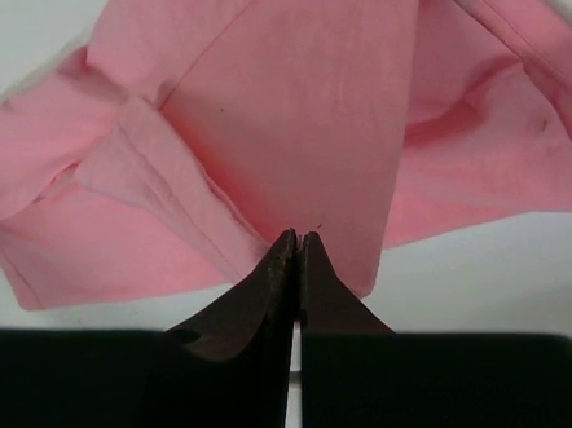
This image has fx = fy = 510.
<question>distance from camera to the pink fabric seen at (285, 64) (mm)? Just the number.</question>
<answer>253</answer>
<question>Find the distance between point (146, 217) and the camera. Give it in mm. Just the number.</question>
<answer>395</answer>
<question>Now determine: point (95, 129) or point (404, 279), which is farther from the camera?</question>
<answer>point (95, 129)</answer>
